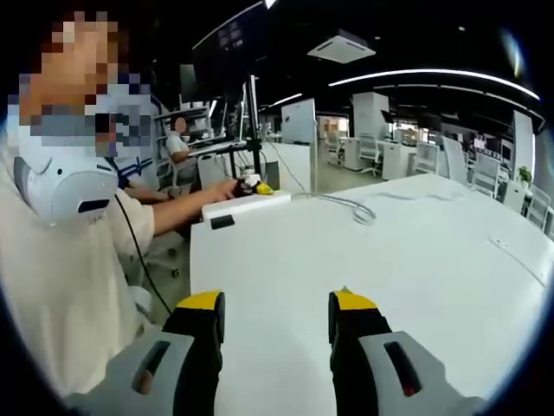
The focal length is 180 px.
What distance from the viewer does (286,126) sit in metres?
2.704

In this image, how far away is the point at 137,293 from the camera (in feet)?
0.982

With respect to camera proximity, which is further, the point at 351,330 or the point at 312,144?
the point at 312,144

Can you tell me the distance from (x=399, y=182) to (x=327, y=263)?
0.561m

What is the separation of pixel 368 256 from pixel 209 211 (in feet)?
1.164

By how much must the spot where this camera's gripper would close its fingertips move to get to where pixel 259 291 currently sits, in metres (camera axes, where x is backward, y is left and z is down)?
(-0.084, 0.033, 0.045)

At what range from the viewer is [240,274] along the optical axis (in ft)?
0.795

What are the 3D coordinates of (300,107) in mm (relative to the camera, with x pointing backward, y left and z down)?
(-2202, -330, -1412)

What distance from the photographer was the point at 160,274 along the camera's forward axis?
1.254m

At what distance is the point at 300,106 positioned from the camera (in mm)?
2193

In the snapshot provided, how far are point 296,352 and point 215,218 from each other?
333 mm

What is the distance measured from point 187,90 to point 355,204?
132.1 cm

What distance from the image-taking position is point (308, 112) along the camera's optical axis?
2.073 m

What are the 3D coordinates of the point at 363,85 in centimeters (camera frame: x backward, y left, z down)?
(-417.9, -266.7, -388.2)

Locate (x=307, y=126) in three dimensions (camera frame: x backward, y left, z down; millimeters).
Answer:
(-2178, -404, -1095)

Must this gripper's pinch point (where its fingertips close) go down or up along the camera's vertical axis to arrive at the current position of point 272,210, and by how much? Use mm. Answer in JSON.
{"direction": "up", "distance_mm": 58}

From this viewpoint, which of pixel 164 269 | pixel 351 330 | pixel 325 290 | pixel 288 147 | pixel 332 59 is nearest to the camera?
pixel 351 330

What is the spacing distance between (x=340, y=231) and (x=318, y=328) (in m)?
0.205

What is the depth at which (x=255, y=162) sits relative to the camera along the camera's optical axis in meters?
0.995

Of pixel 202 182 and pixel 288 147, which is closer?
pixel 202 182

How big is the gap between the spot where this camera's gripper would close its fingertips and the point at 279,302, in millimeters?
85

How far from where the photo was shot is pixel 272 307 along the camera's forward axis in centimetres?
18.9

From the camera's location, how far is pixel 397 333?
6.0 centimetres

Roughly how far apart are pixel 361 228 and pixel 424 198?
1.084ft

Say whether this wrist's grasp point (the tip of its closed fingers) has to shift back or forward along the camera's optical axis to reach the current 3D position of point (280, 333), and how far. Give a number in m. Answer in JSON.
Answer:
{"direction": "forward", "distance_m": 0.028}

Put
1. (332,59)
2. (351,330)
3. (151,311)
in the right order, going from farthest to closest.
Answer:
(332,59) > (151,311) > (351,330)

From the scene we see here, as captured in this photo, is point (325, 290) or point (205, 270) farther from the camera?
point (205, 270)
